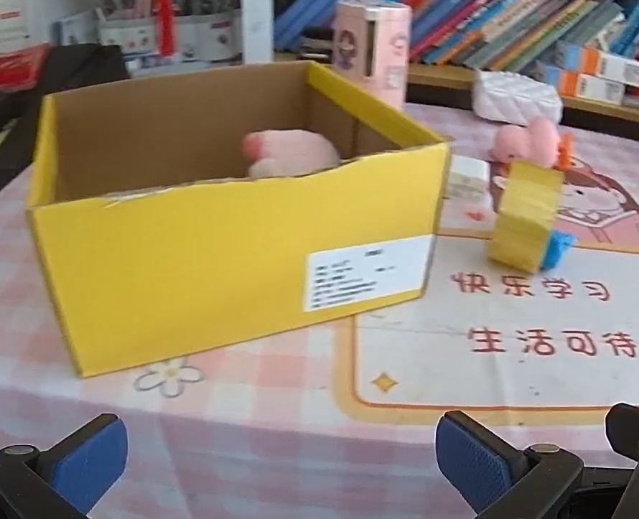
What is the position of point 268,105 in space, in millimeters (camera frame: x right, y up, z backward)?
(-46, 141, -475)

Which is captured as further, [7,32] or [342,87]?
[7,32]

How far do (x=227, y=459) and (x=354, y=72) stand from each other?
0.430m

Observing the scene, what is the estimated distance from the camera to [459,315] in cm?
36.7

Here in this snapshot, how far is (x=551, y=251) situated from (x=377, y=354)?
0.180 meters

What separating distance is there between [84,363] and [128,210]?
10.5 centimetres

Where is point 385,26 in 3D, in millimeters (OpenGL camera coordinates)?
(73, 247, -528)

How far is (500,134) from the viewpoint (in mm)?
573

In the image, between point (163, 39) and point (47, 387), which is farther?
point (163, 39)

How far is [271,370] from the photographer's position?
315mm

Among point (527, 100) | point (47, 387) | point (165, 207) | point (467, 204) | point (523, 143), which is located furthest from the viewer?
point (527, 100)

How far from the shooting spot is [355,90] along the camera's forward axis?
0.399 meters

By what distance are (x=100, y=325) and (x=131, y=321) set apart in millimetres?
18

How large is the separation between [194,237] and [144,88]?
0.215 meters

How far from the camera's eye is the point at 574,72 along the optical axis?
74.0cm

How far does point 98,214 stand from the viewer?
0.805 feet

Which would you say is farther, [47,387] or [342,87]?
[342,87]

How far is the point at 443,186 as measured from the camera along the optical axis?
0.329 meters

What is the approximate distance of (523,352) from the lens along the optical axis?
338 millimetres

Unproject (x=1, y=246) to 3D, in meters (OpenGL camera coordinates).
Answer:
(-0.279, 0.015, -0.413)

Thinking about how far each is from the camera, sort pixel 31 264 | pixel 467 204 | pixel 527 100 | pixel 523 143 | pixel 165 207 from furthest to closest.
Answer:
pixel 527 100
pixel 523 143
pixel 467 204
pixel 31 264
pixel 165 207

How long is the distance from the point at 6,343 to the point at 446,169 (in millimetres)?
311

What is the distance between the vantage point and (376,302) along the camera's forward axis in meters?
0.361
